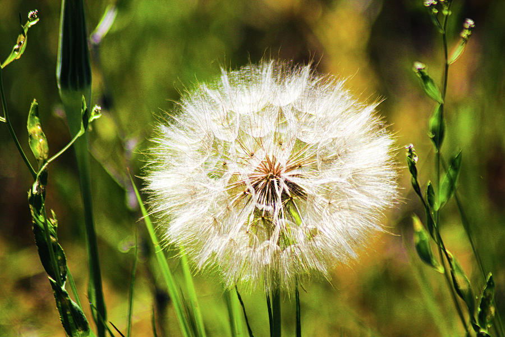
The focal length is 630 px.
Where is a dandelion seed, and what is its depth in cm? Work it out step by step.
Location: (271, 176)
Opposite edges: (147, 187), (393, 164)
Span in the image = √((393 - 147)² + (187 - 164)²) = 247 px
Physical span ≈ 8.5 cm
Distance = focal length · physical span / span in the image = 630 · 8.5 / 247 = 21.7 cm
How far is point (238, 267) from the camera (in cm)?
20.0
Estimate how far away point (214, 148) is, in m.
0.222
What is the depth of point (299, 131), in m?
0.224
